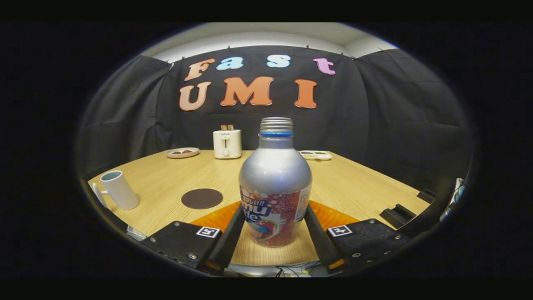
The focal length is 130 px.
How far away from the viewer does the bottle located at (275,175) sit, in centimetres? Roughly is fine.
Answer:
10 cm or so.
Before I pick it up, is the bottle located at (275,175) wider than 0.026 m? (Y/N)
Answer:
Y
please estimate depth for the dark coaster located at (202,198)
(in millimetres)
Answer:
Roughly 283 mm from the viewpoint.
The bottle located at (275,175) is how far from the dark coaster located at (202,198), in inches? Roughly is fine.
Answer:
The distance is about 11 in.
